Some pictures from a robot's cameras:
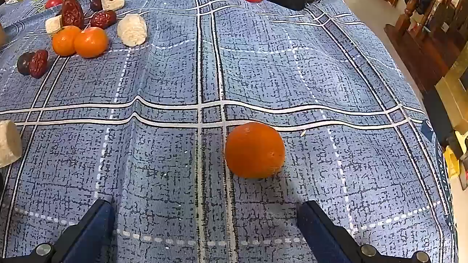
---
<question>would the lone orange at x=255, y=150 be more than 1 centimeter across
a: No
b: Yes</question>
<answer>b</answer>
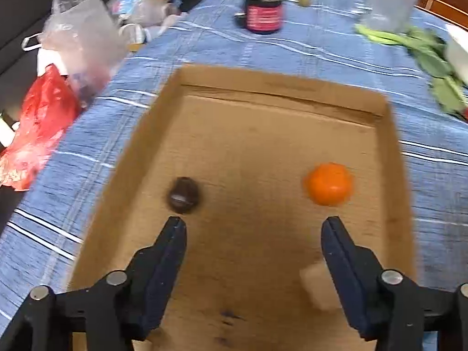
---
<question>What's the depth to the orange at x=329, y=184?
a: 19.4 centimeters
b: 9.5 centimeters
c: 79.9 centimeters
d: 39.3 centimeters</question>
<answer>a</answer>
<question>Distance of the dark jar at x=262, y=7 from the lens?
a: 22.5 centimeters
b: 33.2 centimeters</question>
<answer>b</answer>
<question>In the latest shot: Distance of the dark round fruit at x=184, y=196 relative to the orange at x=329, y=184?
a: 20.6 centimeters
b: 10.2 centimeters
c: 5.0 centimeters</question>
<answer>b</answer>
